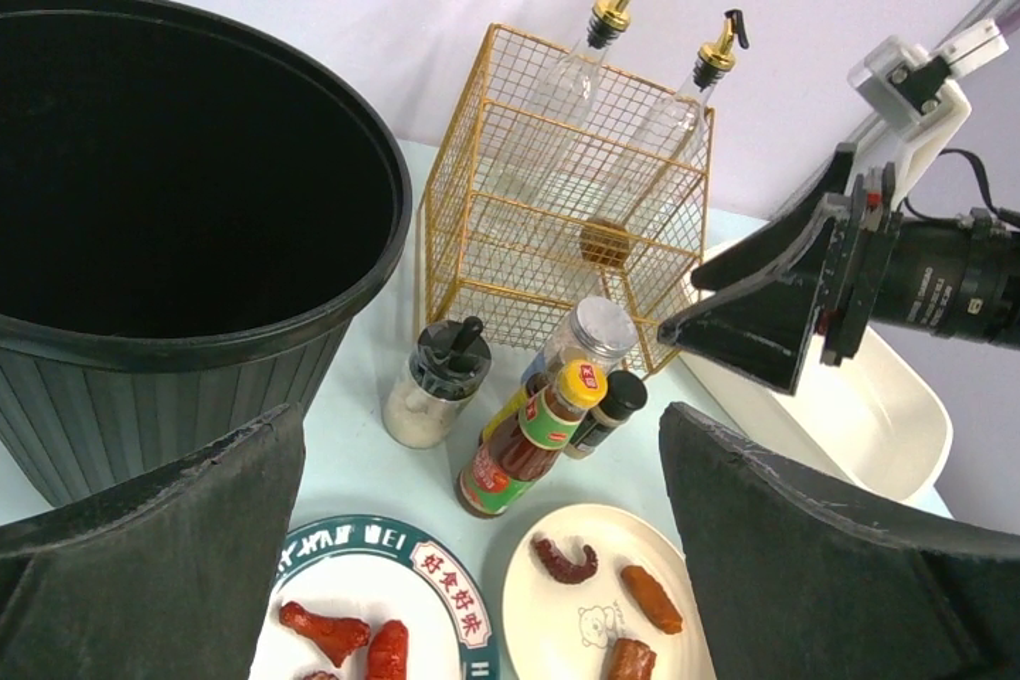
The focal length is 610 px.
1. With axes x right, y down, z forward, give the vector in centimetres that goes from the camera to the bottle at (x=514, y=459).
(2.0, 8.9, 45.7)
